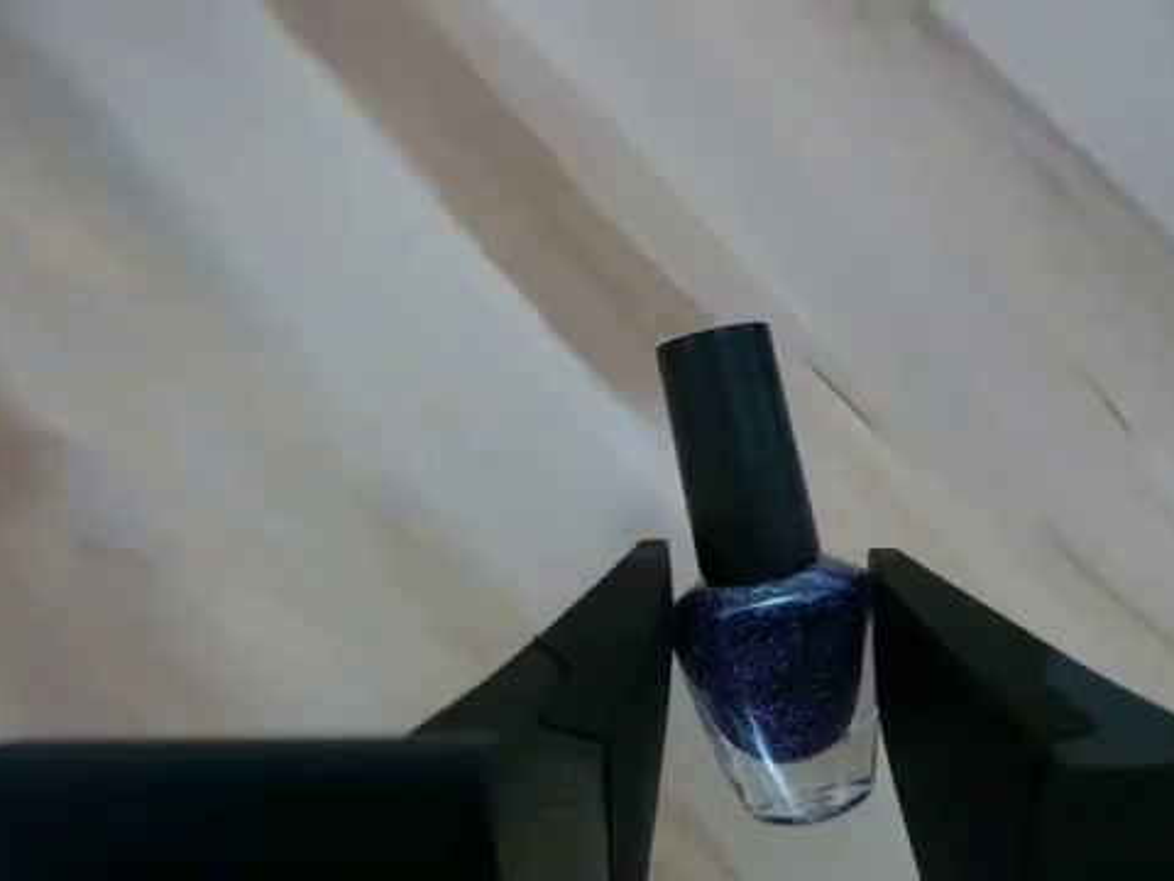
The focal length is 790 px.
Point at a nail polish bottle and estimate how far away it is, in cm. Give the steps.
Pixel: (774, 613)
Edges: (747, 324), (787, 824)
Apparent size = √((787 - 747)² + (824 - 324)²) = 502 px
Actual size ≈ 6.2 cm
Depth = focal length · actual size / apparent size = 790 · 6.2 / 502 = 9.8 cm
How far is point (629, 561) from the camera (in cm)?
9.9
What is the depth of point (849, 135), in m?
0.199
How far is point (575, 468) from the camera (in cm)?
17.4
